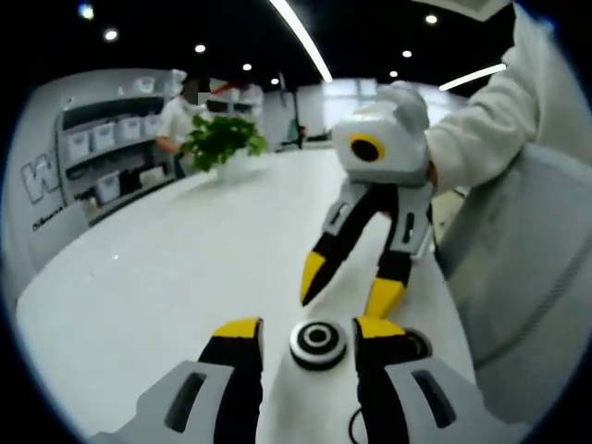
viewer distance to the wheel at 319,345: 0.120 m
viewer distance to the spot at 297,130: 1.966 m
viewer distance to the spot at 165,234: 0.354 m
viewer distance to the spot at 314,73: 4.143 m
viewer distance to the spot at 272,203: 0.460 m
viewer distance to the spot at 231,282: 0.217 m
depth at the spot at 312,241: 0.288 m
